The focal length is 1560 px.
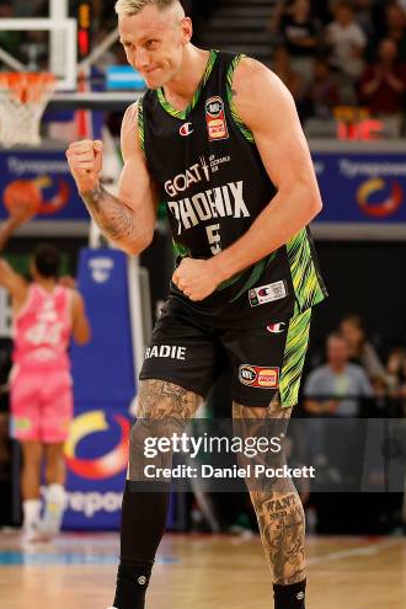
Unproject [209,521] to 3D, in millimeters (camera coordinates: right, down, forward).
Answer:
(56, 1782, 12810)

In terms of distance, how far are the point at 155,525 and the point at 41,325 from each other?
6.86 meters

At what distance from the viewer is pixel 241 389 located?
5.33 meters

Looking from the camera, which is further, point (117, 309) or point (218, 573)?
point (117, 309)

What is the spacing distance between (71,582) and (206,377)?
355 cm

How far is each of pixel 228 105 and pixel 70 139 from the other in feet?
32.2

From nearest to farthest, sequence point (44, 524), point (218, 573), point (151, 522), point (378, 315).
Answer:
point (151, 522), point (218, 573), point (44, 524), point (378, 315)

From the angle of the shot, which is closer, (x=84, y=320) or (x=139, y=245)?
(x=139, y=245)

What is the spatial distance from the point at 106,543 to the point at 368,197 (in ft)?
17.2

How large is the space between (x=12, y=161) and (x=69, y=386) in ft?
14.5

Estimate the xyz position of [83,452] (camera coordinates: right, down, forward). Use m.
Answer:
(-0.97, 1.20, 12.60)

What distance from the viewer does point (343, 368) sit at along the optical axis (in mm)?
13483

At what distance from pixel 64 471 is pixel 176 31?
7.72 meters

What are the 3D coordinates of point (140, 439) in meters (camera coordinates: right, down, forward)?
(-0.21, 0.45, 5.23)

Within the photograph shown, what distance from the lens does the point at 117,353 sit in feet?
41.4

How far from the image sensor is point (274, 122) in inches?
204

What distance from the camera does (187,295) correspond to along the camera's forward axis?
17.1ft

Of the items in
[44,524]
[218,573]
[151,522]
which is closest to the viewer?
[151,522]

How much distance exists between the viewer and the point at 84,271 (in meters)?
12.8

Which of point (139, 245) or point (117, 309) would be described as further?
point (117, 309)

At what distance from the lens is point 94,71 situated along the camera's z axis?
42.6ft

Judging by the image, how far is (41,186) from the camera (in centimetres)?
1584

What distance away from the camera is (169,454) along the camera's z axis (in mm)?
5222
